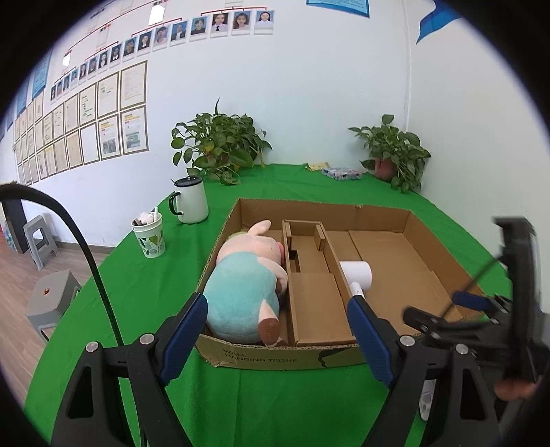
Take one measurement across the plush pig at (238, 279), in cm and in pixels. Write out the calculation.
Actual size ~ 9.7 cm
Edges: (210, 275), (286, 287)
Apparent size = sqrt((286 - 210)**2 + (287 - 275)**2) = 77 px
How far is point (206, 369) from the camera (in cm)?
22.1
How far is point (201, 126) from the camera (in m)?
0.957
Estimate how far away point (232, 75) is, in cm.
94.4
